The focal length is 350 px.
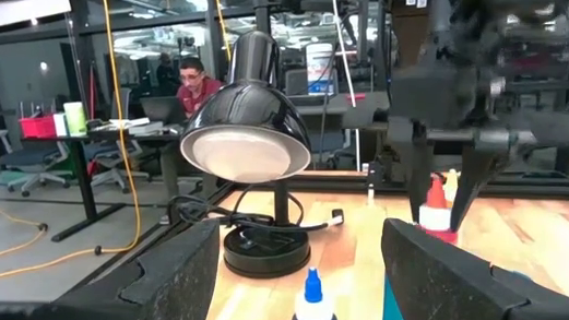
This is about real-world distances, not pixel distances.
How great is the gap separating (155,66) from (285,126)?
378.6 centimetres

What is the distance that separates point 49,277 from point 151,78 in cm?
234.7

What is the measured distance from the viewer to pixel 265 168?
1.196 feet

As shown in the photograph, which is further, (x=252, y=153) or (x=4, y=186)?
(x=4, y=186)

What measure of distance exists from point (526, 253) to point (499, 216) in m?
0.133

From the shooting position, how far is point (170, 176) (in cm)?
266.2

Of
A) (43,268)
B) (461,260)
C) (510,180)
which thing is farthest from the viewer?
(43,268)

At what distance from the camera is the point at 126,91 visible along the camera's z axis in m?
3.394

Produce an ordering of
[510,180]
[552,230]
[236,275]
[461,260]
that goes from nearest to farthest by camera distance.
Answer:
1. [461,260]
2. [236,275]
3. [552,230]
4. [510,180]

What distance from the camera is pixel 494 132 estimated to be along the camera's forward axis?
267 mm

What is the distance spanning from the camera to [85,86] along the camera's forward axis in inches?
145.73

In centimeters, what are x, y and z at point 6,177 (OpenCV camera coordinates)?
(-314.0, 19.6, 382.7)

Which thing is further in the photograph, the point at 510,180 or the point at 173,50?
the point at 173,50

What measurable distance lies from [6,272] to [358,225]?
2.458 metres

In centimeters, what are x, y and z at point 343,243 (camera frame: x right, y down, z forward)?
(9.2, 13.0, 55.3)

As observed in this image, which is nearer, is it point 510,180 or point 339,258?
point 339,258

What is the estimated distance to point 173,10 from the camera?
142.73 inches

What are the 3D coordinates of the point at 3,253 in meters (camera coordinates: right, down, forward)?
(-1.957, 0.654, 2.347)

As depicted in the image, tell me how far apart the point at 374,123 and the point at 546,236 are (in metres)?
0.410

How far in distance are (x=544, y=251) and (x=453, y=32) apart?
395 mm

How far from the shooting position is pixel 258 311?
40.1 centimetres

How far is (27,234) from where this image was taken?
104.01 inches

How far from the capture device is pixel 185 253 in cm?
7.7
